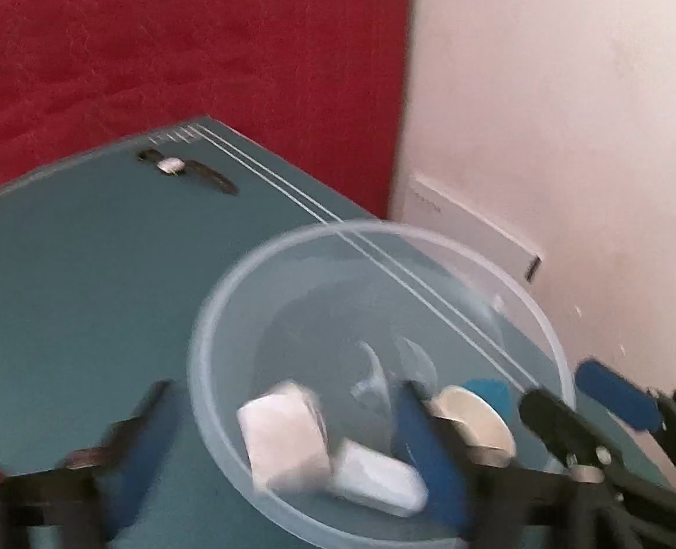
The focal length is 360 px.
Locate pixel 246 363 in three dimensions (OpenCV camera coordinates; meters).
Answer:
(-0.051, 0.050, 0.195)

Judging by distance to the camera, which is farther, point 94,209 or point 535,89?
point 535,89

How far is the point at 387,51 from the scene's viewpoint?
72.4 centimetres

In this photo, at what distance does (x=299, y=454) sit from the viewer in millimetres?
126

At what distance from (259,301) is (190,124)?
432 mm

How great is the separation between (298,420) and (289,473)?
0.022m

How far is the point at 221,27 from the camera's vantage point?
1.553 ft

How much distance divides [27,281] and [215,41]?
18.67 inches

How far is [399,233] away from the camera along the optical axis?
0.282 m

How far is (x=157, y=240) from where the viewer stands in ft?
0.944

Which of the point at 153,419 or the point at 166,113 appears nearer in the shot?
the point at 153,419

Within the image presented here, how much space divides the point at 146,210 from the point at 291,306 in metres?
0.199

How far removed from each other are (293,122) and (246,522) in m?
0.686

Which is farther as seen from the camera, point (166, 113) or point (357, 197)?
point (357, 197)

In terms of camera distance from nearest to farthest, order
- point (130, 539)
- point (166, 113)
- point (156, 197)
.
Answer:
point (130, 539)
point (156, 197)
point (166, 113)

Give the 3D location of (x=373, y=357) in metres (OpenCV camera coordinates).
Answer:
(0.023, 0.052, 0.223)

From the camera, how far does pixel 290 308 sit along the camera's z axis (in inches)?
9.46

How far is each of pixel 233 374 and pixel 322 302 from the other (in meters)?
0.093

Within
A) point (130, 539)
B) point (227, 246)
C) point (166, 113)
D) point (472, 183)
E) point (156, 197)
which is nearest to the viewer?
point (130, 539)

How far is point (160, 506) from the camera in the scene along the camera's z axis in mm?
134

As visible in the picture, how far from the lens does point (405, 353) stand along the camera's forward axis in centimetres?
22.9

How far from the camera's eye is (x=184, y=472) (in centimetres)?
15.1

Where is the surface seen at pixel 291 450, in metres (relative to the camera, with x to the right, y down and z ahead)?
(-0.017, 0.067, 0.126)
